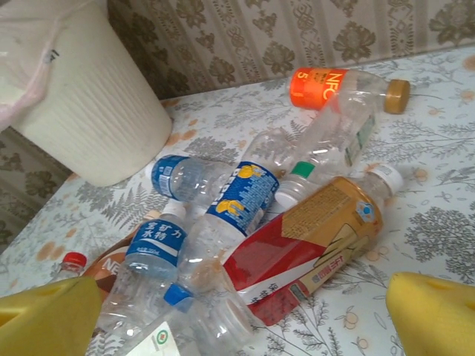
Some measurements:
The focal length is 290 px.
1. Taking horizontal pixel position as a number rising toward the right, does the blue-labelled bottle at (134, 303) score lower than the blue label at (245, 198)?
Yes.
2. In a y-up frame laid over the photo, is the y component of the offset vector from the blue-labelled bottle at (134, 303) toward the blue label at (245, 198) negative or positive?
Positive.
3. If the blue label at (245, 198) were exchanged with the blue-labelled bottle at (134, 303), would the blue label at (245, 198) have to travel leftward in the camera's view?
Yes.
